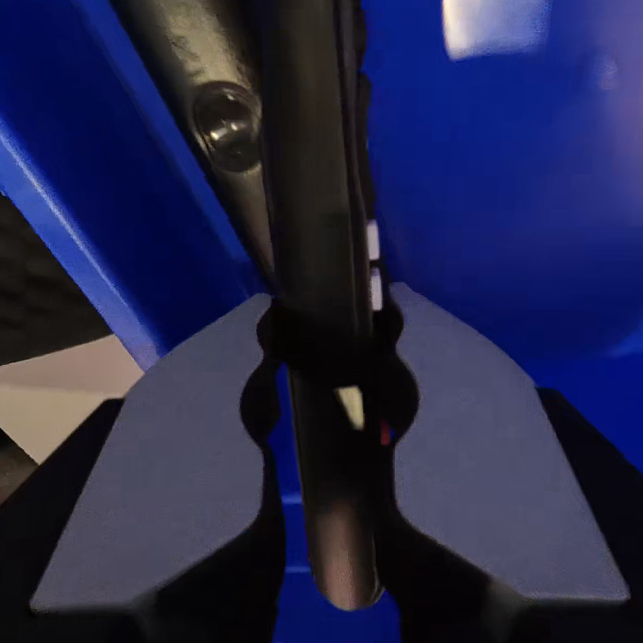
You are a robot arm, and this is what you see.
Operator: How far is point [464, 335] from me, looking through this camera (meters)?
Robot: Its depth is about 0.110 meters.
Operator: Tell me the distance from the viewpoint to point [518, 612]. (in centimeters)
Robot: 6.2 centimeters, roughly.
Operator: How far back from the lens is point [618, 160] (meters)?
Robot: Point [618, 160] sits about 0.151 meters away.
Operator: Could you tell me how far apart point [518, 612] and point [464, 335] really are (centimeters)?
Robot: About 5.8 centimeters.
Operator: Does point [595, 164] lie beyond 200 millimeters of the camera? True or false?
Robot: false
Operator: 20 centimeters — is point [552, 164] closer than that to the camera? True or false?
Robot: true
